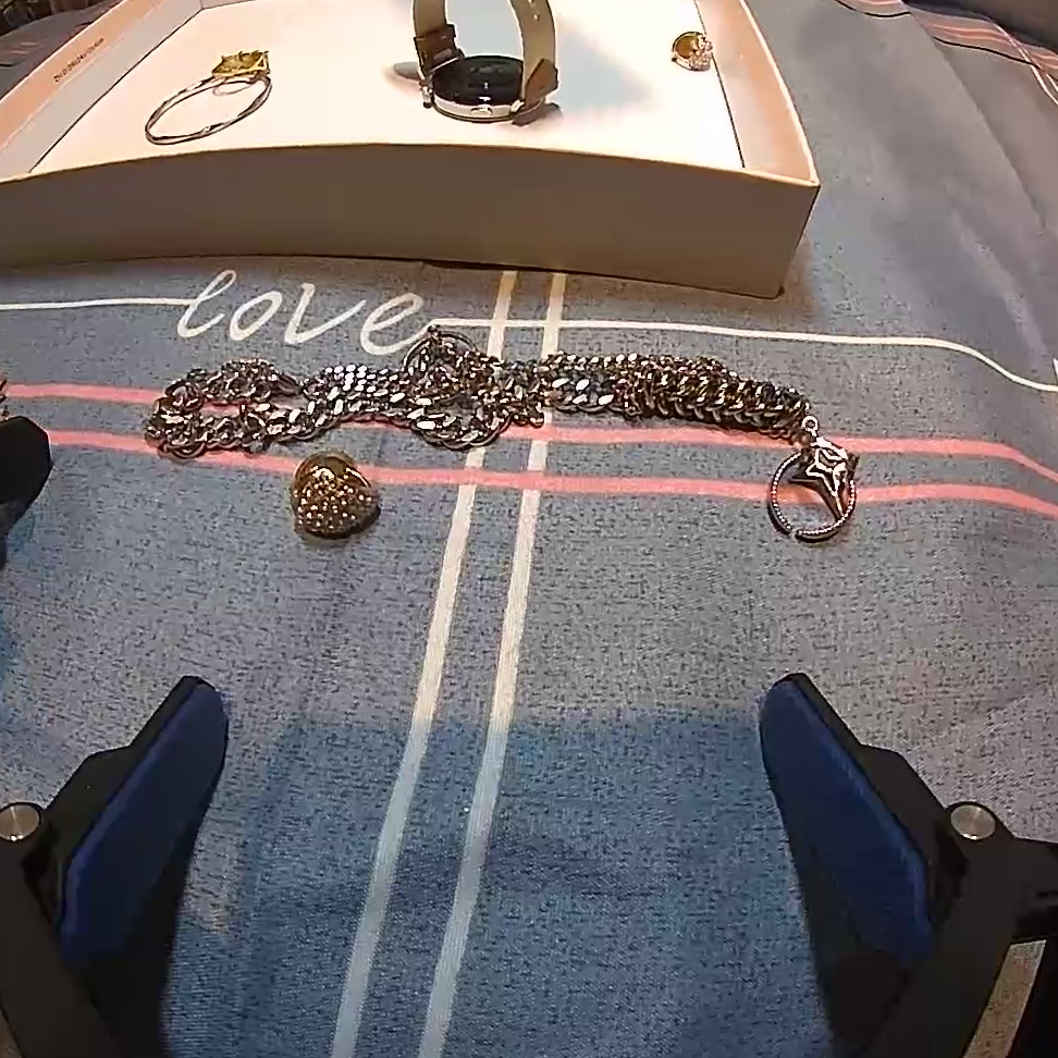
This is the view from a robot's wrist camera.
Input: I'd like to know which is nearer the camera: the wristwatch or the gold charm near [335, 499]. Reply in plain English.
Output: Checking the wristwatch against the gold charm near [335, 499], the one with less depth is the gold charm.
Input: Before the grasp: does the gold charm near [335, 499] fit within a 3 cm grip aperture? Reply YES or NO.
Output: YES
